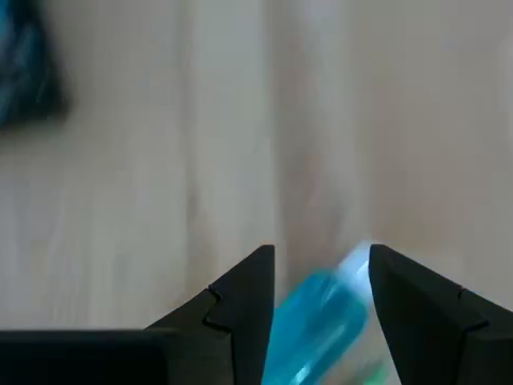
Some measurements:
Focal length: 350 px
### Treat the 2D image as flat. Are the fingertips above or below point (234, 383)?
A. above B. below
A

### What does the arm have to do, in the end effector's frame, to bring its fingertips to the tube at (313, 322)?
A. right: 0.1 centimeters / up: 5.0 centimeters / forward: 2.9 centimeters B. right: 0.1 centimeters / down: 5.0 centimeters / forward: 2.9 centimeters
B

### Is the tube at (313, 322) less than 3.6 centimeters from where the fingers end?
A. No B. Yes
A

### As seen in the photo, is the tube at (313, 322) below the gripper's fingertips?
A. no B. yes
B

